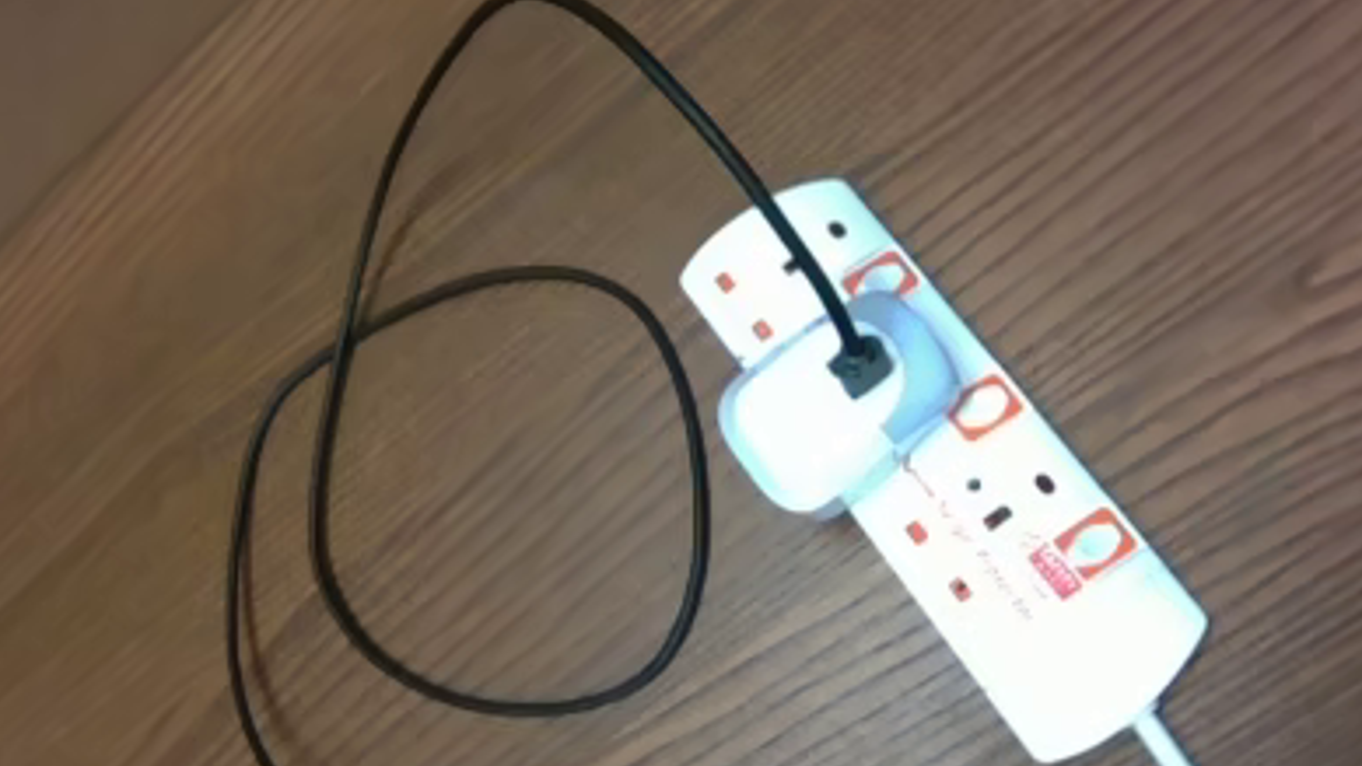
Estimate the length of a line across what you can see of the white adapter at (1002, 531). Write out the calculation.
True size ≈ 6.4 cm
Edges: (919, 601), (1080, 467)
Apparent size = √((1080 − 919)² + (601 − 467)²) = 209 px
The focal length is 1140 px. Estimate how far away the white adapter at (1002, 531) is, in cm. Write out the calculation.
Distance = focal length × true size / apparent size = 1140 × 6.4 / 209 = 34.9 cm
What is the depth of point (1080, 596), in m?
0.34
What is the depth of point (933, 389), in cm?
33.4
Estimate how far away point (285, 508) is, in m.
0.48
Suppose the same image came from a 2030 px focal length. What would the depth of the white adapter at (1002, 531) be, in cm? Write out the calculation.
Distance = focal length × true size / apparent size = 2030 × 6.4 / 209 = 62.2 cm
